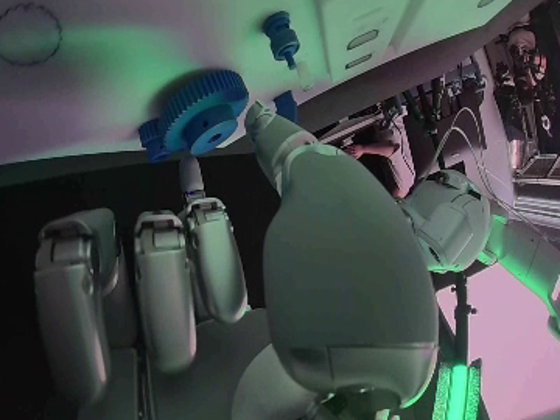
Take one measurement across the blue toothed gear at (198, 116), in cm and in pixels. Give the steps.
True span ≈ 5.6 cm
Opposite edges: (161, 141), (244, 86)
Span in the image = √((244 - 161)² + (141 - 86)²) = 100 px
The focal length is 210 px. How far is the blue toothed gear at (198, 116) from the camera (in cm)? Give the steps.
Depth = focal length × true span / span in the image = 210 × 5.6 / 100 = 11.8 cm
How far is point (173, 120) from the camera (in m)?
0.109
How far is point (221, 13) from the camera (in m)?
0.072
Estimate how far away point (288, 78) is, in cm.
16.0
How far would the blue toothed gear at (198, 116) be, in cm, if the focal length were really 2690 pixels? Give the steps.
Depth = focal length × true span / span in the image = 2690 × 5.6 / 100 = 150.6 cm
